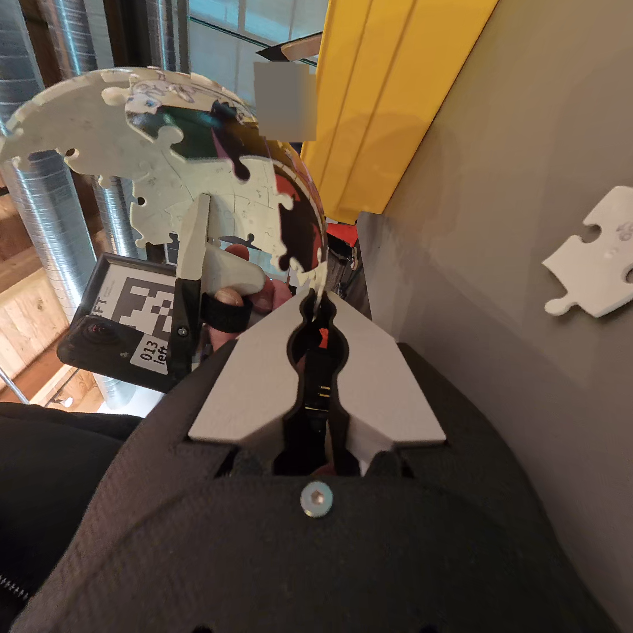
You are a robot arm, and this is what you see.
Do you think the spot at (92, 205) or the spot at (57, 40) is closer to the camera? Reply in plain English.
The closer one is the spot at (57, 40).
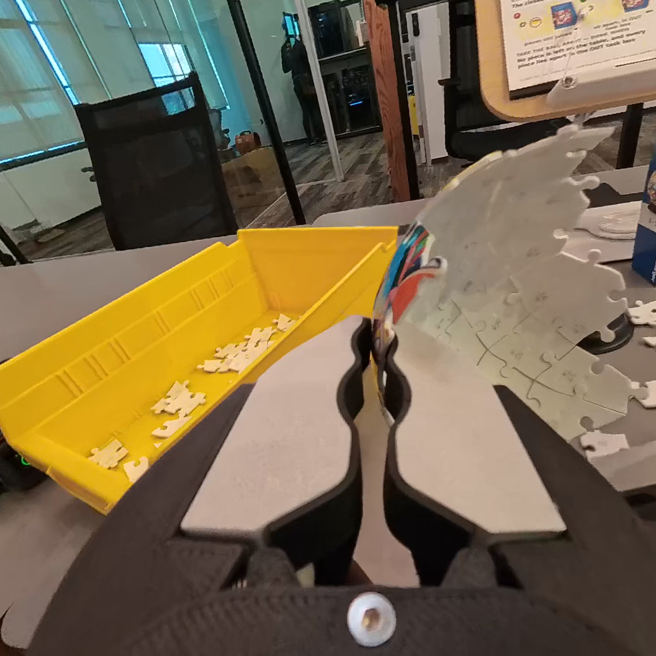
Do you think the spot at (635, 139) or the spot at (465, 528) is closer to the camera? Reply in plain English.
The closer one is the spot at (465, 528).
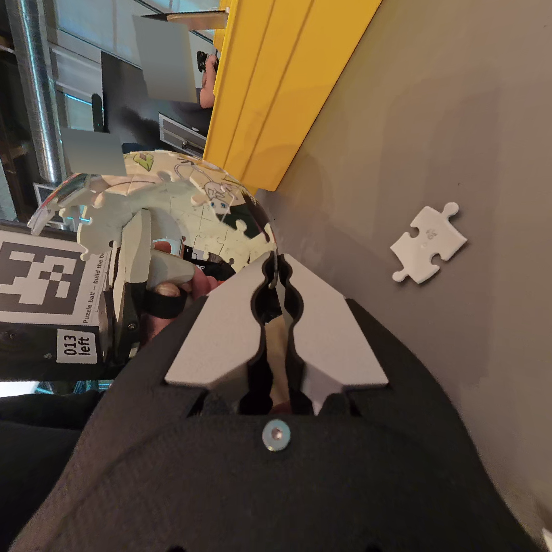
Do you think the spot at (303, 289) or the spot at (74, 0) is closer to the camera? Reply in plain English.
The closer one is the spot at (303, 289).
